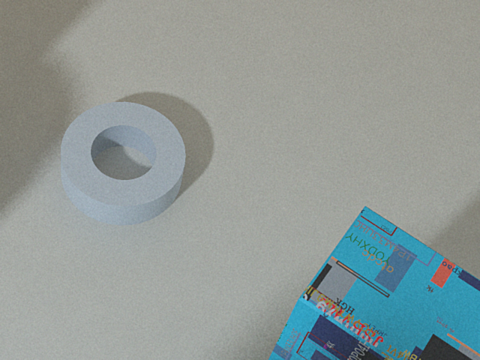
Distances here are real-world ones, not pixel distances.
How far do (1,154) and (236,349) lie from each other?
0.153 metres

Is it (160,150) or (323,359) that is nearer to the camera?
(323,359)

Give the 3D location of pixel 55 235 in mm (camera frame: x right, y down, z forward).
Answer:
(-89, 27, 457)

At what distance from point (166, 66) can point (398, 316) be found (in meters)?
0.283

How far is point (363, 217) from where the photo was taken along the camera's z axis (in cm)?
28.5

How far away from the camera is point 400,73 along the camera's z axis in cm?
54.3

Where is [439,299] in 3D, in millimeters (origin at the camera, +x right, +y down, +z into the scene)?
(58, 35, 275)

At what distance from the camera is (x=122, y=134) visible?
48.0 centimetres

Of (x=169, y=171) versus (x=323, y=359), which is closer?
(x=323, y=359)

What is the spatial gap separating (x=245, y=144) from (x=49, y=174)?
103 mm

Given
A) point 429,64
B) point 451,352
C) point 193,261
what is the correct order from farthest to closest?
point 429,64 → point 193,261 → point 451,352

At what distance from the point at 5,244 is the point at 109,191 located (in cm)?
5.5

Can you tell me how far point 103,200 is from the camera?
44.9 centimetres

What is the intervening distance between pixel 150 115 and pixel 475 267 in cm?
18.2

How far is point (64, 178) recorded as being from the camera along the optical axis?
1.511ft

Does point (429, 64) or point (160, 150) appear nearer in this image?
point (160, 150)

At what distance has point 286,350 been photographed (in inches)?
11.65

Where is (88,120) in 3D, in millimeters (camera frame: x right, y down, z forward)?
(-75, -30, 471)

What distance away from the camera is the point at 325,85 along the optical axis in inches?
20.88

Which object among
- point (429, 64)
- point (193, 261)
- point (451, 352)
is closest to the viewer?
point (451, 352)

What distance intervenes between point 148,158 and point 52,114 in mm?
56

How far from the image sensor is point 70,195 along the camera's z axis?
0.463 m

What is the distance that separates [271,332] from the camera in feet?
1.469
